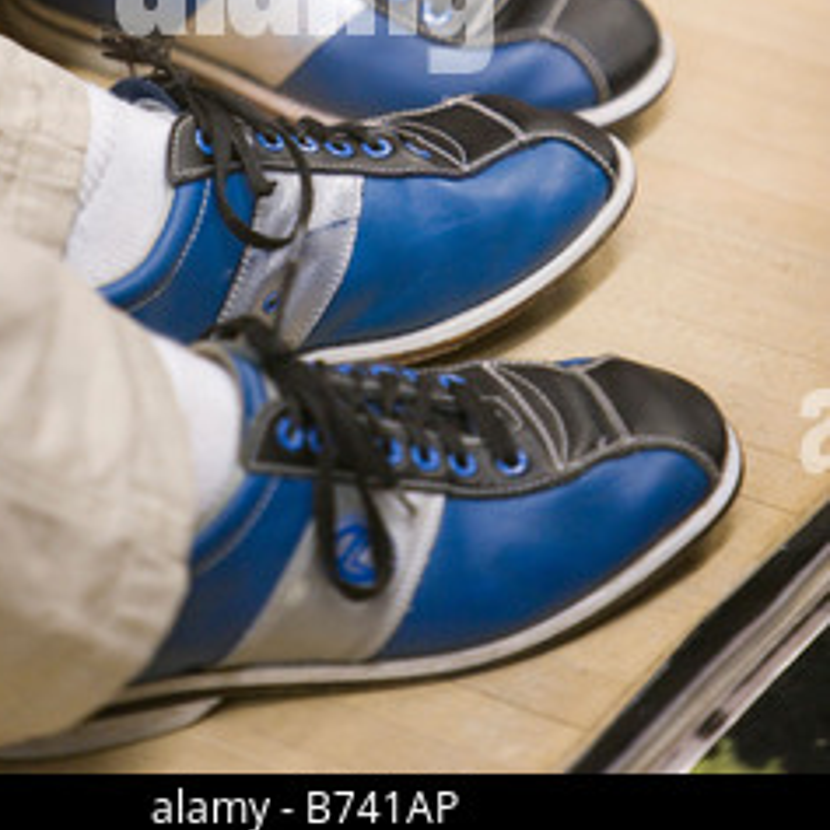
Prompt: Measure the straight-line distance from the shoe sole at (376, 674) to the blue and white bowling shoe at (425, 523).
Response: Measured in 3D, the distance from the shoe sole at (376, 674) to the blue and white bowling shoe at (425, 523) is 57 millimetres.

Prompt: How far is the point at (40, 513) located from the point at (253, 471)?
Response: The Euclidean distance from the point at (40, 513) to the point at (253, 471) measures 94 millimetres.

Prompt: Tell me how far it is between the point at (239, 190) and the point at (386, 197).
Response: The 3D distance between the point at (239, 190) and the point at (386, 197) comes to 66 millimetres.

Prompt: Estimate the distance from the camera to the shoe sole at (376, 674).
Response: The shoe sole at (376, 674) appears at a camera distance of 1045 millimetres.

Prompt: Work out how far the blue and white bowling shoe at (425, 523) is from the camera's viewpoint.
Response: The blue and white bowling shoe at (425, 523) appears at a camera distance of 1035 millimetres.

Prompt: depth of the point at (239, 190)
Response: In this image, the depth of the point at (239, 190) is roughly 1087 millimetres.

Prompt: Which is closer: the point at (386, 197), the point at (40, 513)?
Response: For the point at (386, 197) versus the point at (40, 513), closer to the camera is the point at (40, 513).

